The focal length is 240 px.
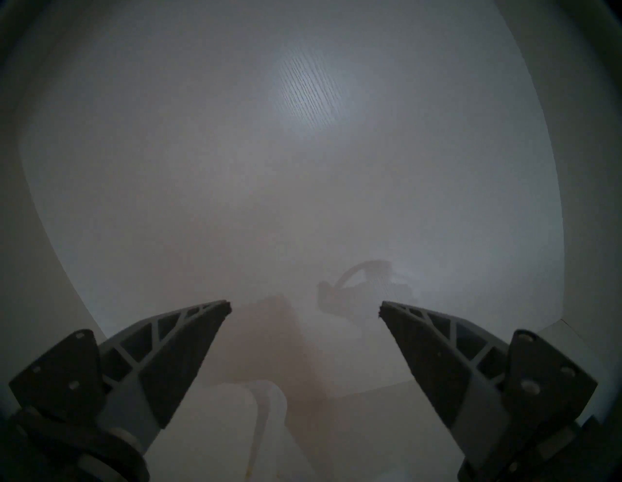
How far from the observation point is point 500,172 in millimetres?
296

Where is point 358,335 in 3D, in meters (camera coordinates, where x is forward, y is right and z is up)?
(0.403, 0.088, -0.171)

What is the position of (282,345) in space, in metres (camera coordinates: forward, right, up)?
(0.428, -0.047, -0.200)

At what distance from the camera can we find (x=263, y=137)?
32.1cm

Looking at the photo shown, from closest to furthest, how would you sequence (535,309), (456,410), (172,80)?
(456,410) → (172,80) → (535,309)

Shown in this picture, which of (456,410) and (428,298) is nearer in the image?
(456,410)

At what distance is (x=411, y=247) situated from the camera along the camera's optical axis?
1.130 ft

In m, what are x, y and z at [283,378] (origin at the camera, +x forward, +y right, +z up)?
(0.454, -0.049, -0.282)

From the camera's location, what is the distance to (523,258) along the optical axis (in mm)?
328

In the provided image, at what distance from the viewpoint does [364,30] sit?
263 millimetres

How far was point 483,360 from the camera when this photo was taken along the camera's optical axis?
57 millimetres

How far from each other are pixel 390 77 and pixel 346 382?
51.4 cm

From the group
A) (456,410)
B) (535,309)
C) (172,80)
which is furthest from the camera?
(535,309)

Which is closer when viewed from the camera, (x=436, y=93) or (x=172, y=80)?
(x=436, y=93)

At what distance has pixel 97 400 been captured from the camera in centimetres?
4.1

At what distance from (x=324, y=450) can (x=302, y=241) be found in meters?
0.368

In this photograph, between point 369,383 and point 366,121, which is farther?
point 369,383

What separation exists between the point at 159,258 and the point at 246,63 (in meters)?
0.345

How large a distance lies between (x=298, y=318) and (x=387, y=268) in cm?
17.3

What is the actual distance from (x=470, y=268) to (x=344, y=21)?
15.48 inches

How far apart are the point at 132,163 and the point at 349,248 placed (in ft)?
1.233

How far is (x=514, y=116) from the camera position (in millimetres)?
269

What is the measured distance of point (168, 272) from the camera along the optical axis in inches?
16.08
